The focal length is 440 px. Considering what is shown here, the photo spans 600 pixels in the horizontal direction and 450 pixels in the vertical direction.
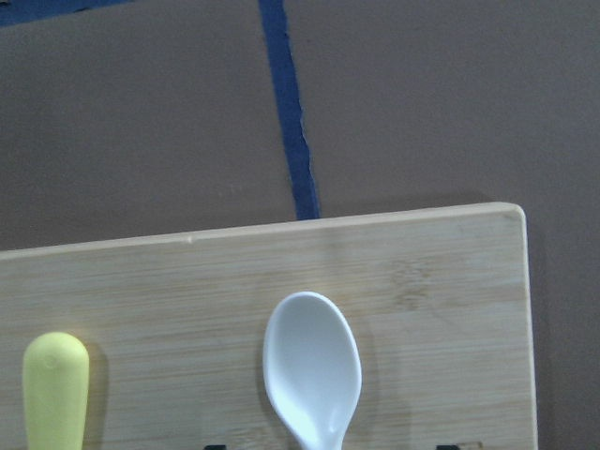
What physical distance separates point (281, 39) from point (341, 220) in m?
0.07

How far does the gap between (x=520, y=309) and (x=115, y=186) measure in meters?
0.16

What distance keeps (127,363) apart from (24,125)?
0.10 metres

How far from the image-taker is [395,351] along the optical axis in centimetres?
15.7

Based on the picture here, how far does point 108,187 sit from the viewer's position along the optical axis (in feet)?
0.56

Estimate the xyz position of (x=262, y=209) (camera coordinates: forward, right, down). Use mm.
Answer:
(169, -15, -7)

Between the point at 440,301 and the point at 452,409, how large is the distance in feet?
0.13

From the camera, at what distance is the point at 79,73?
0.546ft

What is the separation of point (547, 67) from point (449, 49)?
0.04 m

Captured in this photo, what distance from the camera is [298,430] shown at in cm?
15.0

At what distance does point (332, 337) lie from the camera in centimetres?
15.2

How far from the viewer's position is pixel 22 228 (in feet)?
0.56

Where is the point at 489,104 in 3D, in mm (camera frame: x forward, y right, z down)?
(165, 72, -47)

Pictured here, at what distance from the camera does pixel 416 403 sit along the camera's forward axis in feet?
0.52

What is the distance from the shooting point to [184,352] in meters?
0.16

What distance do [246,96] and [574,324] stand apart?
156mm

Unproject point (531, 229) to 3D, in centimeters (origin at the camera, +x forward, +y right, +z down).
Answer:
(16.9, 8.9, 0.1)

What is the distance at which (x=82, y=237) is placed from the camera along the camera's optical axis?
171 millimetres
